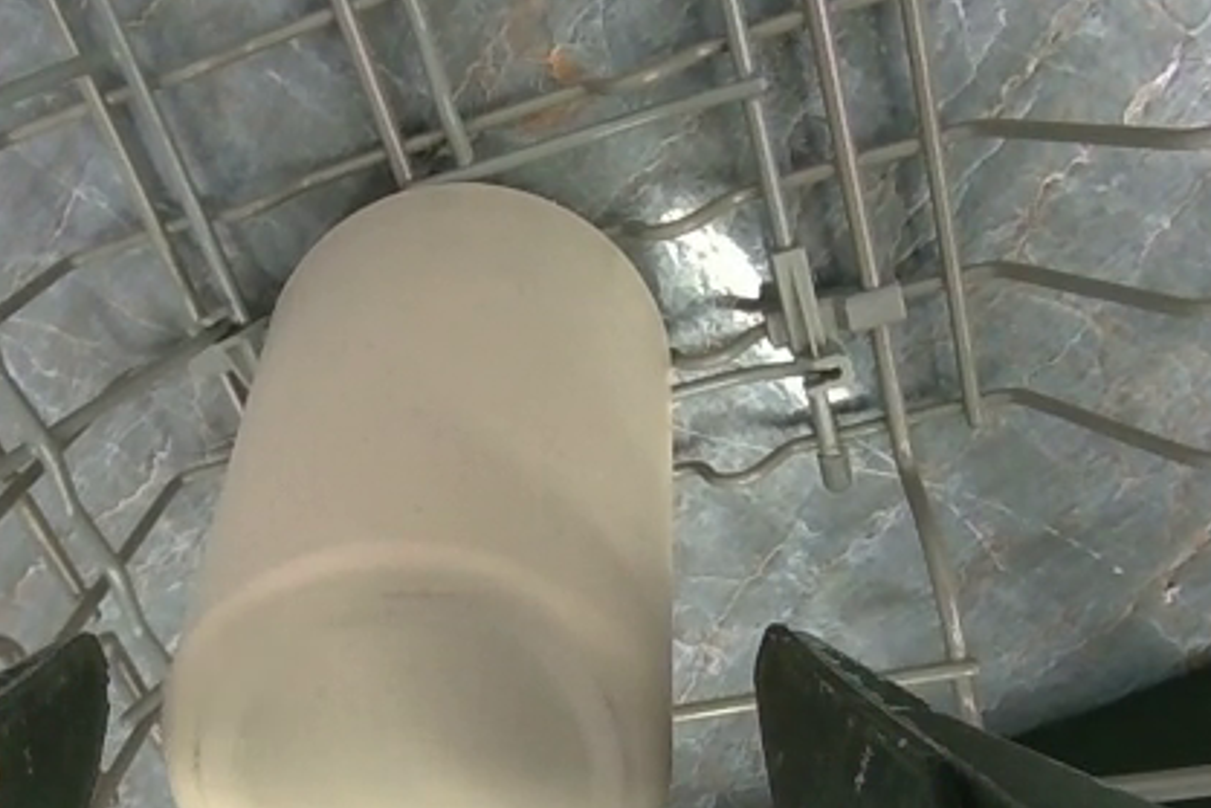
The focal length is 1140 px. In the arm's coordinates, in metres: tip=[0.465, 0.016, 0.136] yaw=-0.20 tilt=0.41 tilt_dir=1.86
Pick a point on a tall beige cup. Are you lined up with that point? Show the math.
Tall beige cup: at (415, 731)
Spot straight below the gripper: (429, 652)
Error right in the picture ≈ 0.003 m
Error up in the picture ≈ 0.006 m (measured parallel to the ground, though from here the point appears below the landing spot)
Picture right, in the arm's axes = (cos(yaw), sin(yaw)) = (cos(-0.20), sin(-0.20)) = (0.980, -0.199)
Picture up, in the arm's axes = (-sin(yaw), cos(yaw)) = (0.199, 0.980)
Move = error right · picture right + error up · picture up = 0.003 · (0.980, -0.199) + 0.006 · (0.199, 0.980) = (0.004, 0.005) m
Target = tip + move = (0.465, 0.016) + (0.004, 0.005) = (0.469, 0.021) m
Distance to move = √(0.004² + 0.005²) = 0.006 m
Lined up (within 0.02 m)? 0.006 < 0.02, so yes
